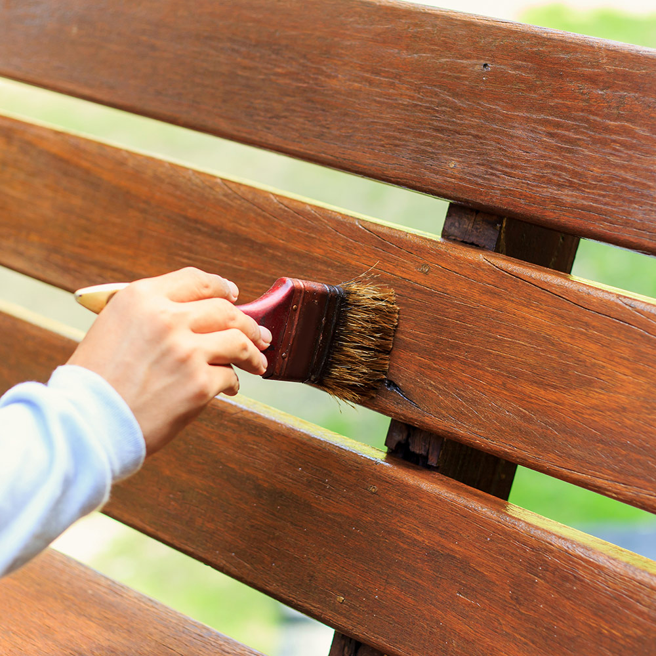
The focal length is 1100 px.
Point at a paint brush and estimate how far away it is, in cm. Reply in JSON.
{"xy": [313, 332], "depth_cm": 64.8}
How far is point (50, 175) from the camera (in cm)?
82.9
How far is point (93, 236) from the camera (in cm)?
80.5
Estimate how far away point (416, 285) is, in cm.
67.4
